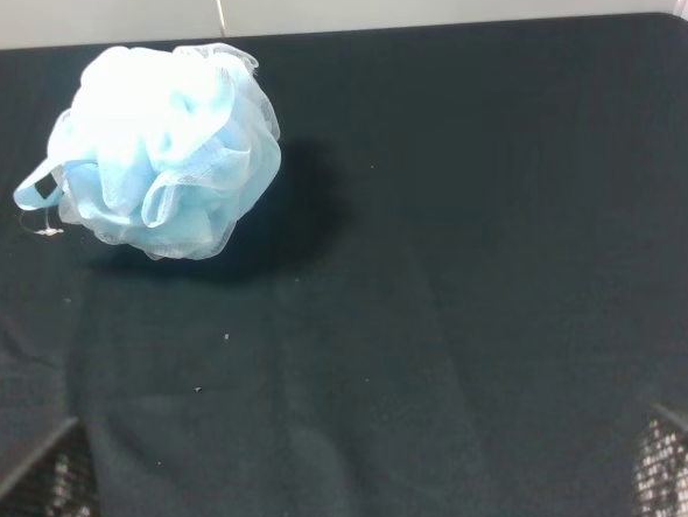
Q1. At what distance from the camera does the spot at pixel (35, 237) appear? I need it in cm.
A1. 48.5

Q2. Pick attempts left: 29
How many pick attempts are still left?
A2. 29 pick attempts

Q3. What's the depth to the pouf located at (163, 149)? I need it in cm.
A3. 40.9

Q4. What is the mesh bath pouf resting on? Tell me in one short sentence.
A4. The bath pouf is resting on a dark cloth.

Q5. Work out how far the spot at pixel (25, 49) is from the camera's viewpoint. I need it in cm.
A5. 63.0

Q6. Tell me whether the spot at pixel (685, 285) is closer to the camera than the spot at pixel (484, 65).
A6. yes

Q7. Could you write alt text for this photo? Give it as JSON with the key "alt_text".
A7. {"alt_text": "A light blue mesh bath pouf on a dark cloth, with textured gripper fingertips at the lower corners."}

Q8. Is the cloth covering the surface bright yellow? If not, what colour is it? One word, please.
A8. Black

